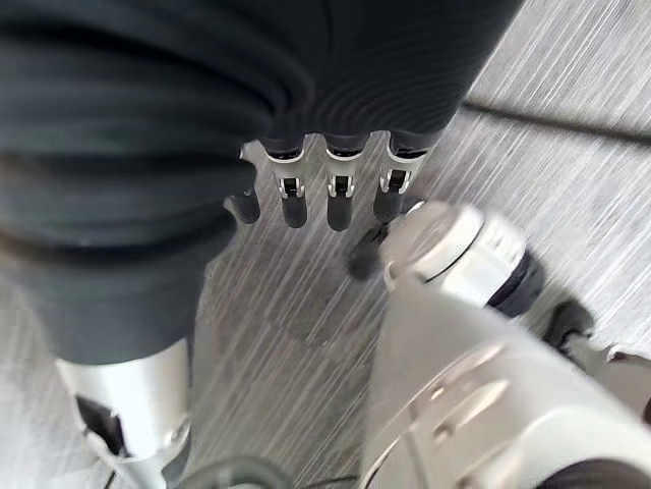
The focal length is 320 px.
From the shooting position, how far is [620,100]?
468 mm

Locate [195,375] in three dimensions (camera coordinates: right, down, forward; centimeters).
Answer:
(-27.7, 27.3, 77.2)

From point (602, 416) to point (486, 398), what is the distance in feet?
0.145

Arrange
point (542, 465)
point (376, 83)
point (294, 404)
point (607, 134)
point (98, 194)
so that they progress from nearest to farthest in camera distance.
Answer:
point (98, 194) → point (376, 83) → point (542, 465) → point (607, 134) → point (294, 404)

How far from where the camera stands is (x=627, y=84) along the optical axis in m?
0.460

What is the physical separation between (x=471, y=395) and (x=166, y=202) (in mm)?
169

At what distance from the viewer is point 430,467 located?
148 millimetres

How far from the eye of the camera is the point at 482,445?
137mm

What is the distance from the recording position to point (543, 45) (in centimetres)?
47.2

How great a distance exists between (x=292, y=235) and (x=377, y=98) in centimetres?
55.2

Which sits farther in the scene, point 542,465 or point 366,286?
point 366,286

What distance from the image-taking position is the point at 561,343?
1.744ft

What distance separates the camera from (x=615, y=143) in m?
0.484

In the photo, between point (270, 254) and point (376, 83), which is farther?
point (270, 254)

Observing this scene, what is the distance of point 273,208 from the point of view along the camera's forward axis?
2.042ft

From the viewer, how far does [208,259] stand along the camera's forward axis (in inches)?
2.60

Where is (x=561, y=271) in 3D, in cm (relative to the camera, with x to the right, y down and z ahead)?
(42.9, 1.6, 54.8)

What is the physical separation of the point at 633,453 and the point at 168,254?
18.7 centimetres

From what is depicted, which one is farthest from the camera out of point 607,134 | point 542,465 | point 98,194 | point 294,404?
point 294,404

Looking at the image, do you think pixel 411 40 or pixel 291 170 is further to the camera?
pixel 291 170

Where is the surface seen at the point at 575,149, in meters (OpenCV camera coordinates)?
(0.412, -0.175, 0.497)

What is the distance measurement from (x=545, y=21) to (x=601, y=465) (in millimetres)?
597

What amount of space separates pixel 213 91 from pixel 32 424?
3.985 feet
